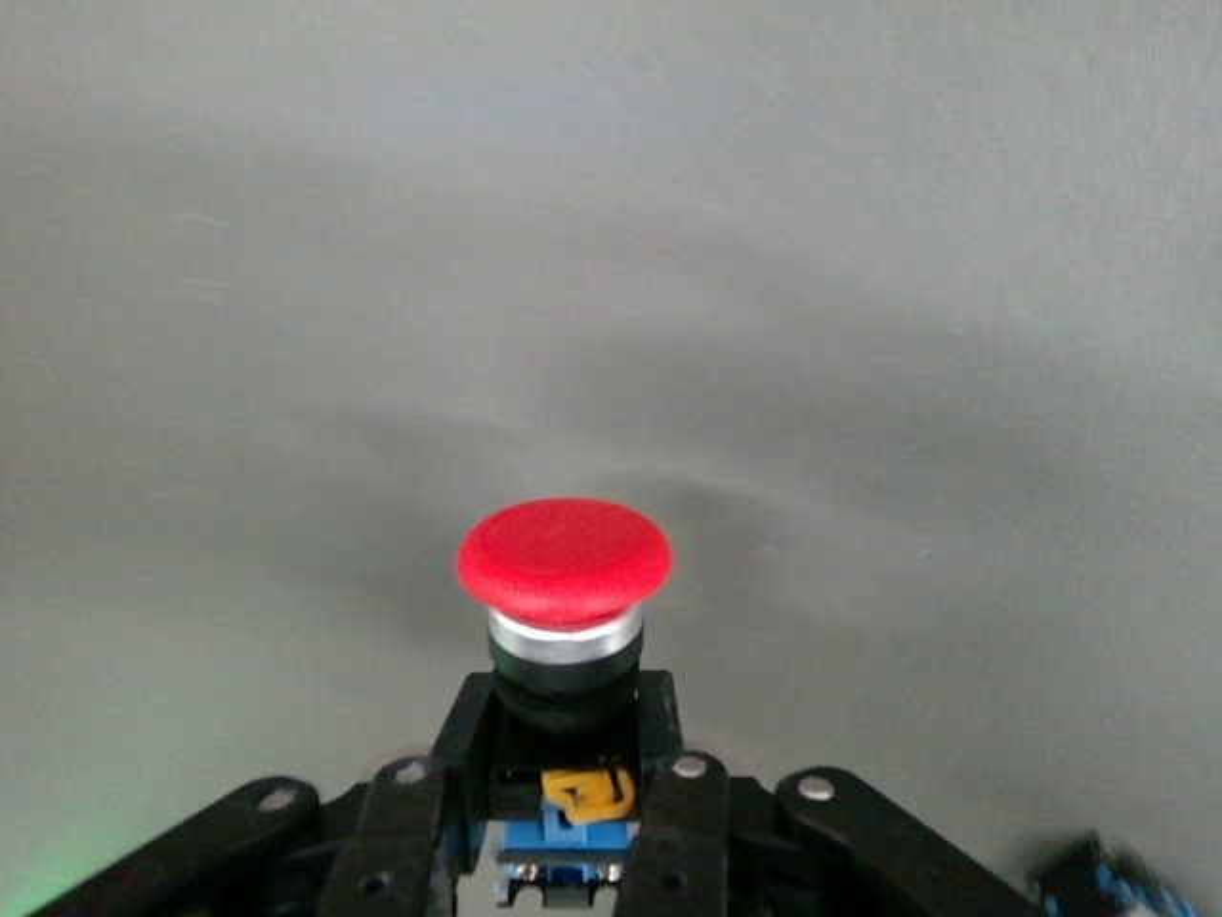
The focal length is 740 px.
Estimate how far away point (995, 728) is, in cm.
23.7
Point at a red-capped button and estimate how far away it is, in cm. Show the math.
Pixel: (562, 562)
Endpoints: (457, 563), (669, 563)
Apparent span = 669 − 457 = 212 px
True span ≈ 3.7 cm
Depth = focal length × true span / apparent span = 740 × 3.7 / 212 = 12.9 cm
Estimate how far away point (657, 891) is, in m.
0.084
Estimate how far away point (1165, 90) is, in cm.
16.1
